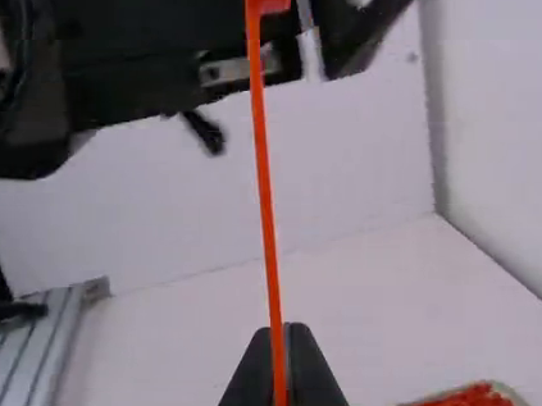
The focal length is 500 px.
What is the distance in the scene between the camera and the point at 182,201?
2.821 ft

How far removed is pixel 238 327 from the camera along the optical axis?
75.2 cm

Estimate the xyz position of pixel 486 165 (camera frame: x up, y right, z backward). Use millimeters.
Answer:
(59, 339, -781)

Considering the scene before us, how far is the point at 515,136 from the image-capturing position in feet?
2.267

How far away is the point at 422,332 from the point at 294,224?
1.029 feet

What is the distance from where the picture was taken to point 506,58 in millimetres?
664

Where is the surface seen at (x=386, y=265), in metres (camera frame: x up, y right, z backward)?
(-0.102, 0.189, -0.829)

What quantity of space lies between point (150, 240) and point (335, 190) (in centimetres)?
33.4

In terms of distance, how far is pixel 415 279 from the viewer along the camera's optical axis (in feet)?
2.554

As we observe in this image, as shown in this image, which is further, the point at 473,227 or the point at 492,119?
the point at 473,227

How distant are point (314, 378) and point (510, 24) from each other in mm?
694

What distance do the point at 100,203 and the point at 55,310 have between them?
183mm

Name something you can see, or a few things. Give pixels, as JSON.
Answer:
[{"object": "tie", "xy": [264, 150]}]

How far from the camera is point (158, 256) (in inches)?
35.01

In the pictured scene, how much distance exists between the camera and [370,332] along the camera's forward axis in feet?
2.269

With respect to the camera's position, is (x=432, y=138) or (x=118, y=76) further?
(x=432, y=138)

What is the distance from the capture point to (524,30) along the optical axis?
0.614 meters

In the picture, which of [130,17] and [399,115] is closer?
[130,17]
